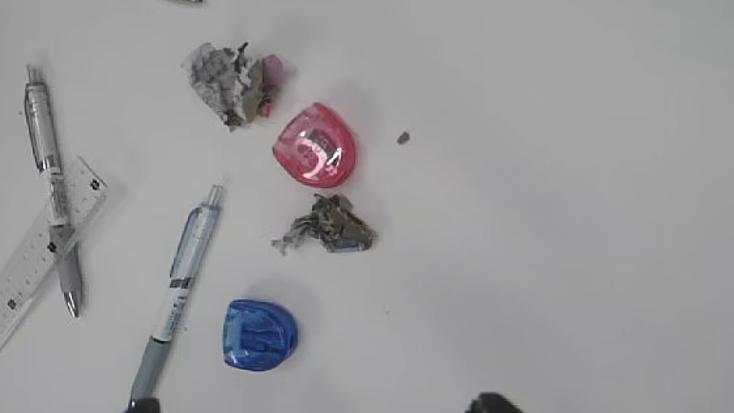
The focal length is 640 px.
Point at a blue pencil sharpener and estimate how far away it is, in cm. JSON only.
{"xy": [259, 331], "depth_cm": 34.7}
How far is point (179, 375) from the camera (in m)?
0.381
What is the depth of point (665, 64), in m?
0.296
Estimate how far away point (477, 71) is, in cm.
31.8
